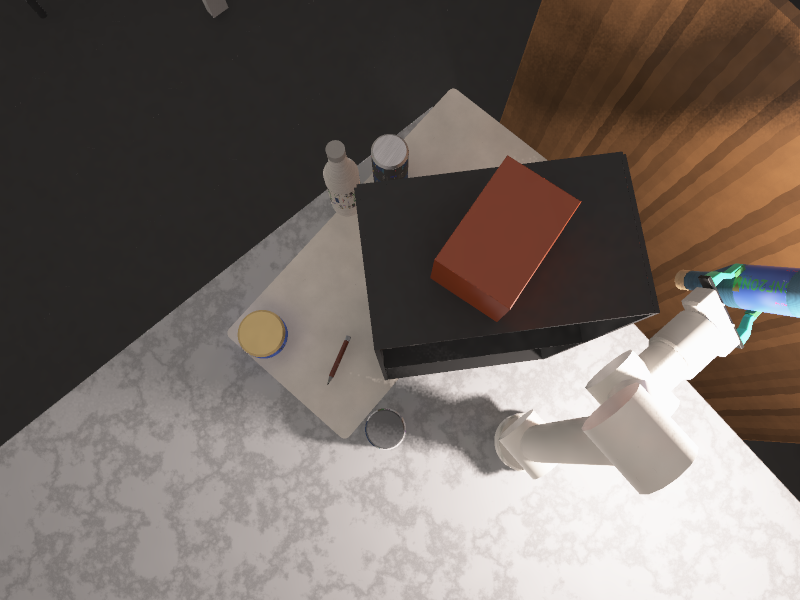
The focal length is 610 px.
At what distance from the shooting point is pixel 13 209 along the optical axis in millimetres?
2027

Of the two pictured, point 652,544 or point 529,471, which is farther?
point 652,544

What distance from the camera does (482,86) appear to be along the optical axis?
83.32 inches

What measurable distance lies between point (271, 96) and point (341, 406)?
1.392 meters

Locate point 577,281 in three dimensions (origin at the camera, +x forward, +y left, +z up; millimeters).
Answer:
(627, -182, 19)

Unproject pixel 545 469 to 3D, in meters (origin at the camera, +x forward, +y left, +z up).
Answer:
(0.956, -0.228, -0.265)

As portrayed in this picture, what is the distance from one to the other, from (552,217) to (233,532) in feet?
2.654

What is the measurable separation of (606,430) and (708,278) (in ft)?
0.993

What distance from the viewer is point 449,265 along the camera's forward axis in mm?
552

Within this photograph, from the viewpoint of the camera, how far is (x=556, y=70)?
1305mm

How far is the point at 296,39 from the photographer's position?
2.148m

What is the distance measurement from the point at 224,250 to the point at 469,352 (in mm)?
1347

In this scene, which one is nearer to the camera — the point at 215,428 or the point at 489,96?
the point at 215,428

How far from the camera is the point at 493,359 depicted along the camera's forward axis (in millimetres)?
1105

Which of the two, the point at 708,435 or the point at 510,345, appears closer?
the point at 510,345

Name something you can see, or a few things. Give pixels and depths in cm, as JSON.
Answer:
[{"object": "bottle", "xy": [754, 288], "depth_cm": 77.3}]

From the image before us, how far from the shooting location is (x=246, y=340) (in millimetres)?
1081

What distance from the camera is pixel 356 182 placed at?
1.035 metres
